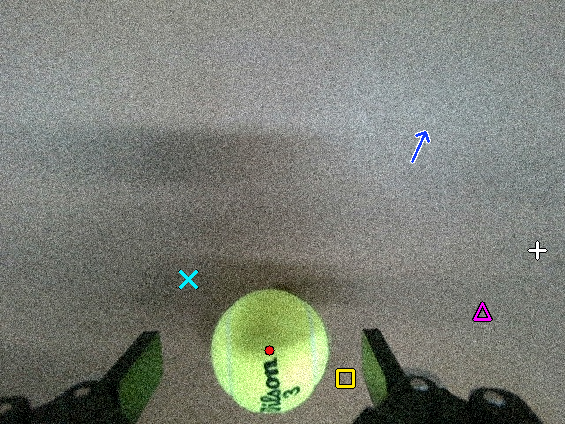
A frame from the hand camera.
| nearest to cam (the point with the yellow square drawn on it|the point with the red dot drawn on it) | the point with the red dot drawn on it |
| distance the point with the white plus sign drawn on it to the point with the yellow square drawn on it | 15 cm |
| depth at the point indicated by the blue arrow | 20 cm |
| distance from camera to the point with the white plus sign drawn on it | 22 cm |
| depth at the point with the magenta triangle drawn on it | 23 cm |
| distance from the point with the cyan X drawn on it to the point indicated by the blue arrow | 18 cm |
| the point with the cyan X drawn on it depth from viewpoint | 23 cm |
